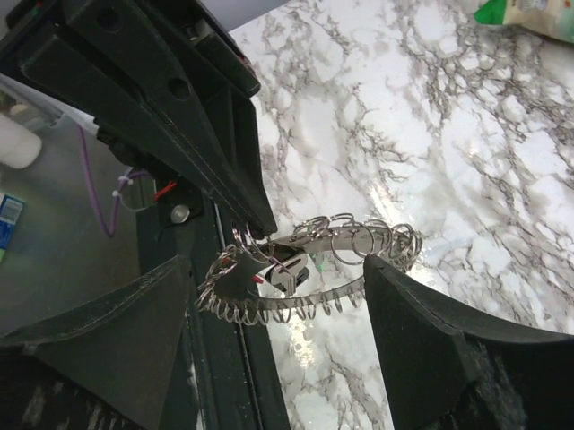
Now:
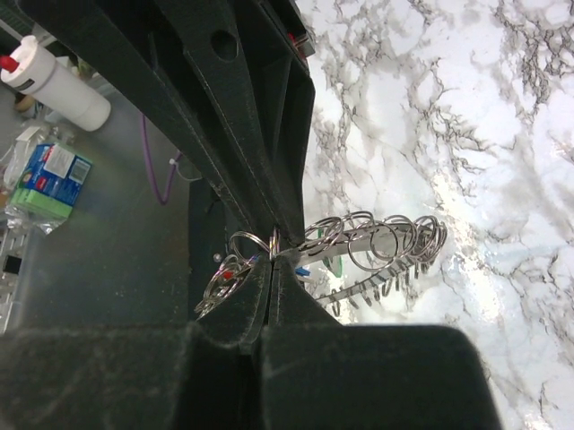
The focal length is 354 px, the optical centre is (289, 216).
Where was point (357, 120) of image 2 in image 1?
[293, 141]
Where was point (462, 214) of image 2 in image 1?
[393, 218]
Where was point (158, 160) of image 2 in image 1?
[100, 193]
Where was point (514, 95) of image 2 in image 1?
[423, 113]
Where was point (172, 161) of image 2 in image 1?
[115, 193]
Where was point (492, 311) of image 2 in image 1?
hidden
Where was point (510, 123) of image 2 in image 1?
[423, 136]
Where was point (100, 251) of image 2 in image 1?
[42, 293]
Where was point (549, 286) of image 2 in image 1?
[468, 271]
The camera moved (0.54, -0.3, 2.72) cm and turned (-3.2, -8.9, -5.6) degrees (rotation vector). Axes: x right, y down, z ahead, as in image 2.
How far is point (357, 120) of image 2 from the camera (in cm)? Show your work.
In image 1: (293, 141)
Lens distortion: small
With the camera's turn undone = (293, 141) rotated by (3.2, 8.9, 5.6) degrees = (357, 122)
Disparity in y = 122 − 120 = 2 px, too small to triangulate
Depth ≈ 46.2 cm
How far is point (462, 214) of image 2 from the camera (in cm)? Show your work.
In image 1: (393, 218)
Lens distortion: small
With the camera's turn undone = (393, 218) rotated by (3.2, 8.9, 5.6) degrees = (456, 211)
Disparity in x = 456 − 462 = -6 px, too small to triangulate
Depth ≈ 36.4 cm
